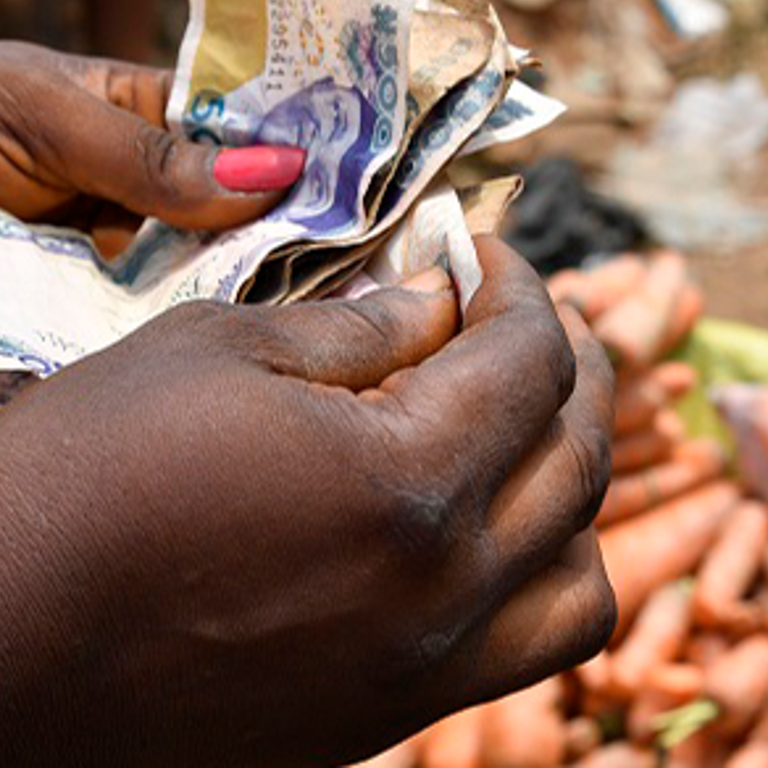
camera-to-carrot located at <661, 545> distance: 135 cm.
